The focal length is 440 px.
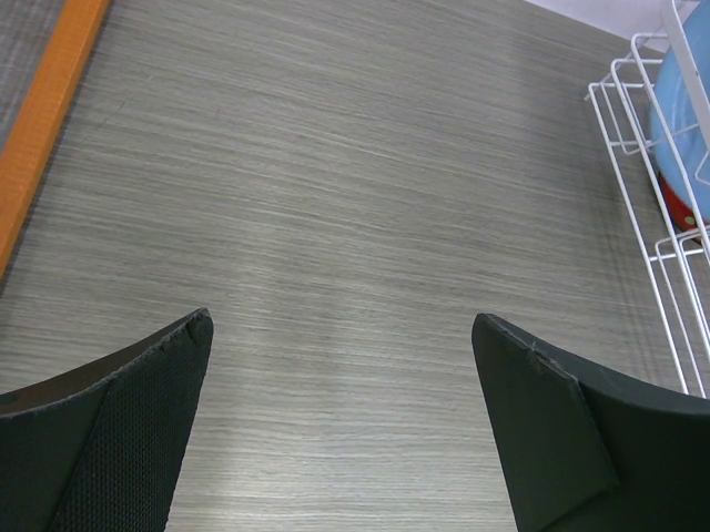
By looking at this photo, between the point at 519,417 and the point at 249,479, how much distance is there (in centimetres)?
21.3

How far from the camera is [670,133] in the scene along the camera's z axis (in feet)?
1.146

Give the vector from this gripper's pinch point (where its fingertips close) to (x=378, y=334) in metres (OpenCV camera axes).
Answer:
(0.020, 0.029, 0.165)

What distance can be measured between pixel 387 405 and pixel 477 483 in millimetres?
88

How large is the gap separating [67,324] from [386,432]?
0.705 ft

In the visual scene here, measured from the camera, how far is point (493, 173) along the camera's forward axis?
376mm

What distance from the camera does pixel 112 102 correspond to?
29.6 cm

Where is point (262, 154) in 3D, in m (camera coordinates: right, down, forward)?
(-0.069, -0.084, 0.319)

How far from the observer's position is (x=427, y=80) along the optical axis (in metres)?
0.378

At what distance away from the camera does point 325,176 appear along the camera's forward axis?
330 mm

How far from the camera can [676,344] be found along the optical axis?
0.391 meters

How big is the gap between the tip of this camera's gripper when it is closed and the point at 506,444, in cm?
6.2

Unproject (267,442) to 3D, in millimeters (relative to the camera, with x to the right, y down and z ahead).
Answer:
(-56, 112, 277)

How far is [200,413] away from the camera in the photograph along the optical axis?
0.885 feet

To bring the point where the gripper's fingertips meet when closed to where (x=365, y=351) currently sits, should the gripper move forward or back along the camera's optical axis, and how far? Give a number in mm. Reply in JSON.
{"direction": "forward", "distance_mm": 160}

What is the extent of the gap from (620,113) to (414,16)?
0.233 meters

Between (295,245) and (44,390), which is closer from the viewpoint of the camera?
(44,390)

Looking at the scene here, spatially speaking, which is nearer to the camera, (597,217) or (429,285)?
(429,285)

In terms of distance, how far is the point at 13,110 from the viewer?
0.269 metres

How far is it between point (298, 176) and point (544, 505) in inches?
10.63

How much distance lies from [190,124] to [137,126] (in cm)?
3.5

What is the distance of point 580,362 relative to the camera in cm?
9.9

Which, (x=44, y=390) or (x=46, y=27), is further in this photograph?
(x=46, y=27)

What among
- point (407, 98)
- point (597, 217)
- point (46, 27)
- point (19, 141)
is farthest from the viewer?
point (597, 217)

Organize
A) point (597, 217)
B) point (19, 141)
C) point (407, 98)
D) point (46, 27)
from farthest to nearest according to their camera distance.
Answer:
point (597, 217) > point (407, 98) > point (46, 27) > point (19, 141)

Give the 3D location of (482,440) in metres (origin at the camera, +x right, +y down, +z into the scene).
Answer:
(0.093, 0.127, 0.319)

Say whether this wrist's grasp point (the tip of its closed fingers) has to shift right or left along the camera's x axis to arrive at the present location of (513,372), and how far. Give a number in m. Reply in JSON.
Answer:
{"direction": "right", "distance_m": 0.045}
